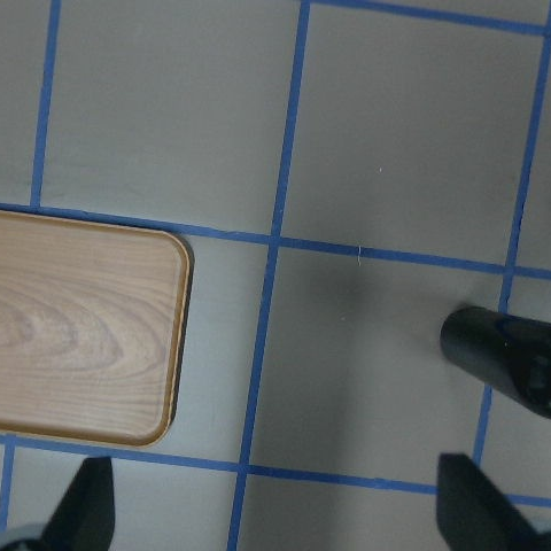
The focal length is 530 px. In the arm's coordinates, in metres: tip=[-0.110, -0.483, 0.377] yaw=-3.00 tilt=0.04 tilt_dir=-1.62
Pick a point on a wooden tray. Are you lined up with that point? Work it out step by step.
Wooden tray: pixel (16, 321)
Spot straight below the gripper: (239, 310)
Offset right in the picture ≈ -0.227 m
Offset up in the picture ≈ -0.010 m
Picture right, in the arm's axes = (cos(yaw), sin(yaw)) = (cos(-3.00), sin(-3.00)) = (-0.990, -0.141)
Picture up, in the arm's axes = (-sin(yaw), cos(yaw)) = (0.141, -0.990)
Move = offset right * picture right + offset up * picture up = -0.227 * (-0.990, -0.141) + (-0.010) * (0.141, -0.990) = (0.223, 0.042) m
New position = tip + move = (-0.110, -0.483) + (0.223, 0.042) = (0.113, -0.441) m
Distance to move = sqrt(0.223^2 + 0.042^2) = 0.227 m
Lined up (within 0.02 m)? 0.227 >= 0.02, so no
